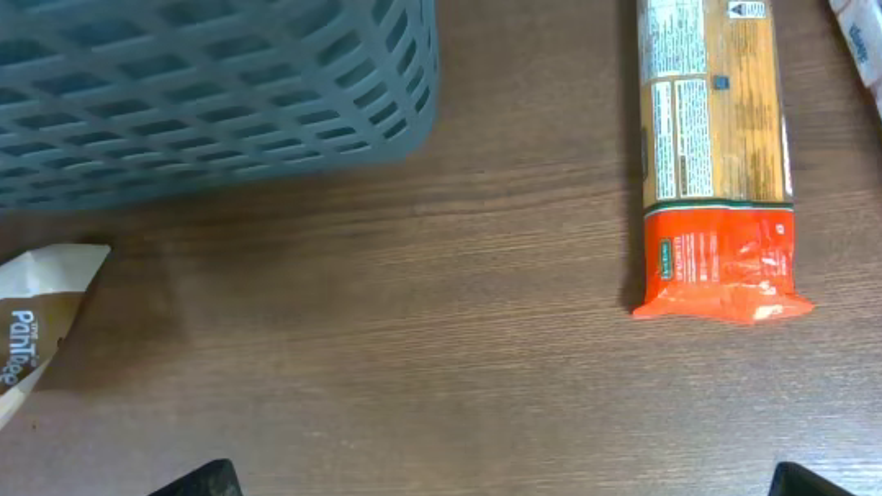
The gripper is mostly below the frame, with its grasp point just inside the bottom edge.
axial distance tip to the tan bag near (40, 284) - 259 mm
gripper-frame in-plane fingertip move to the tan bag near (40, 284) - 324 mm left, then 74 mm down
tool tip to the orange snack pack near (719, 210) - 258 mm
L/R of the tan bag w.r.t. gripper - left
